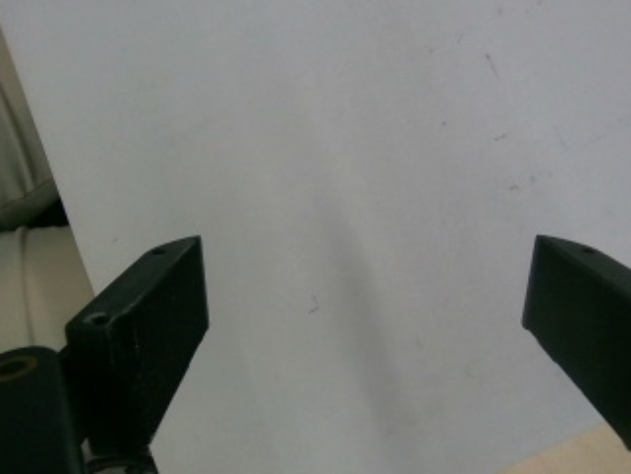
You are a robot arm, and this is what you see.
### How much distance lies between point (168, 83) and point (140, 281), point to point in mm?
About 185 millimeters.

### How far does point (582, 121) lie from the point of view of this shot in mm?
About 213 millimeters.

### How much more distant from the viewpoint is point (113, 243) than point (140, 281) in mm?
About 143 millimeters.

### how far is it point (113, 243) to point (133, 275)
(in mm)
About 156 millimeters.

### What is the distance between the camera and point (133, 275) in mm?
About 81 millimeters.

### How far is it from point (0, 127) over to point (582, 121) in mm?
About 452 millimeters.

